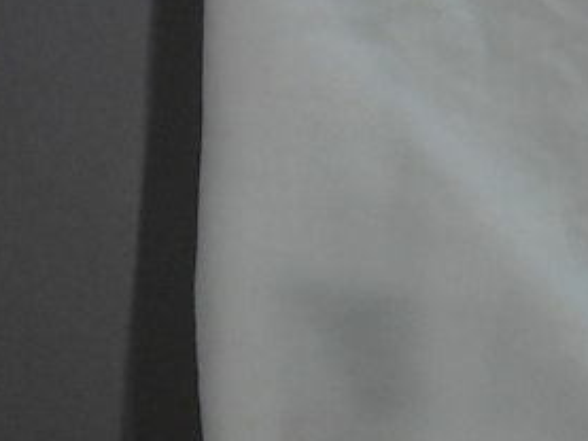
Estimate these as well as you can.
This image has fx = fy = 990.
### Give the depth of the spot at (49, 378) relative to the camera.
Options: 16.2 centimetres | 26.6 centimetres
16.2 centimetres

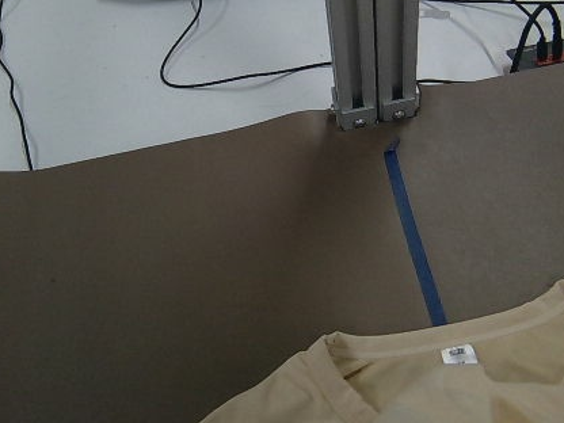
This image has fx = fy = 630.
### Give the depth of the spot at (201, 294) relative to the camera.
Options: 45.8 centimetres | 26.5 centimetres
45.8 centimetres

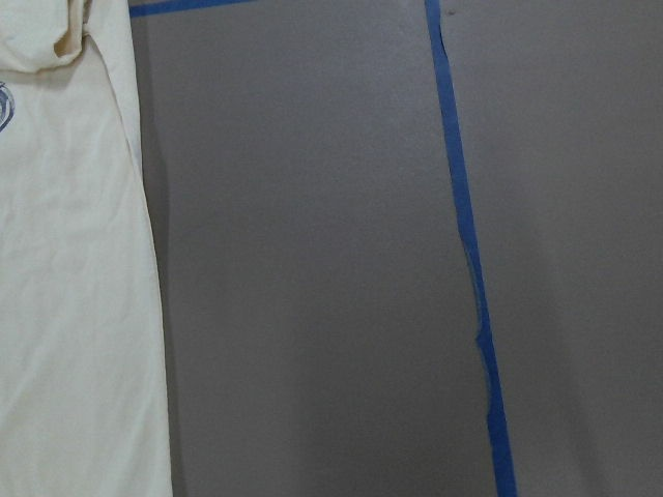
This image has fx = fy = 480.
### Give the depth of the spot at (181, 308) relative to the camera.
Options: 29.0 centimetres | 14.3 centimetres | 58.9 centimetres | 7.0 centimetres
29.0 centimetres

